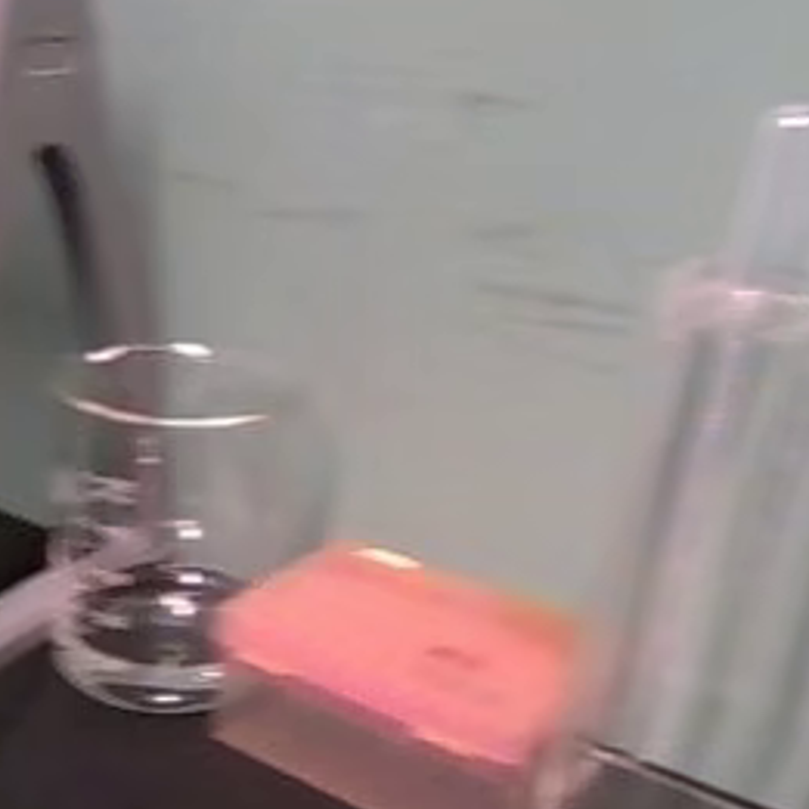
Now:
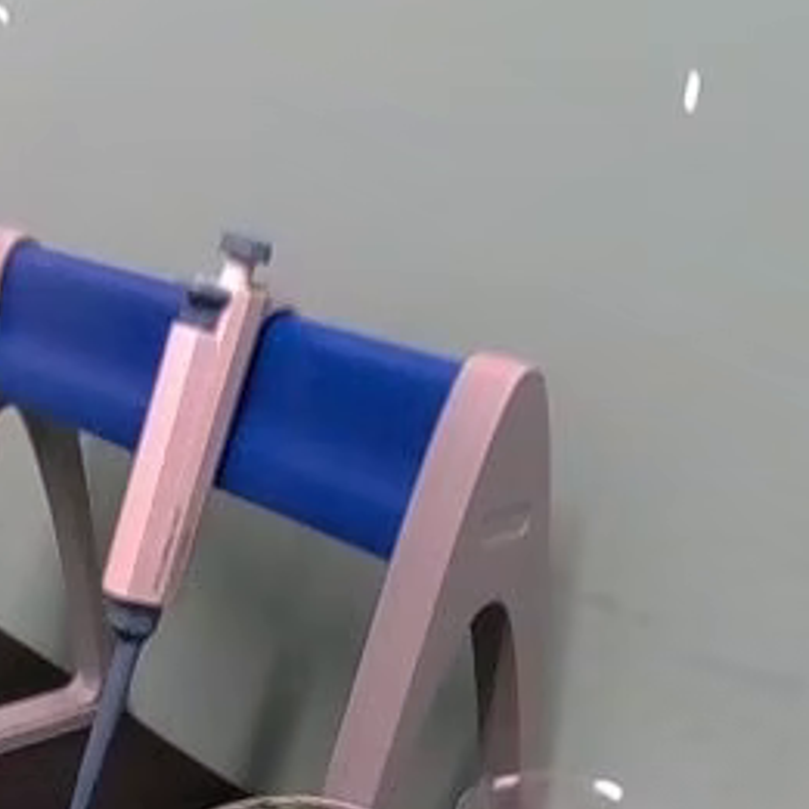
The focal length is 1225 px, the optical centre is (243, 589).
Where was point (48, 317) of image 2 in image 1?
out of view
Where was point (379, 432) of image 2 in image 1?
out of view
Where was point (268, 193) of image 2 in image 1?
out of view
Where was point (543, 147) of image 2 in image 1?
out of view
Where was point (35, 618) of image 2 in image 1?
out of view
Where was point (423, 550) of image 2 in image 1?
out of view
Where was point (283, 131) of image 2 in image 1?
out of view
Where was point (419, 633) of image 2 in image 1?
out of view
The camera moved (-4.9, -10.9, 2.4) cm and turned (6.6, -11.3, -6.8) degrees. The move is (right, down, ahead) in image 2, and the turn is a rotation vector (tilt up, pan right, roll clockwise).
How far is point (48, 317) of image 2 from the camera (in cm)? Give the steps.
Same point in image 1: out of view, so can't triangulate
Estimated depth ≈ 53.3 cm
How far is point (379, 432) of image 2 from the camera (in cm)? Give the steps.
Same point in image 1: out of view, so can't triangulate
Estimated depth ≈ 41.1 cm
